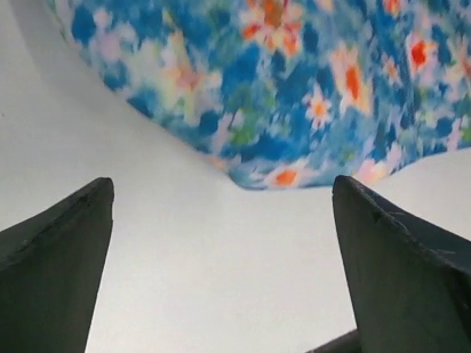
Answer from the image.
How far do the fingertips need to slide left or right to match up with the fabric @ column 319, row 18? (in millimetres)
Answer: 44 right
How far must I push the gripper forward so the fingertips line up with the fabric @ column 319, row 18? (in millimetres) Number only.
Answer: 86
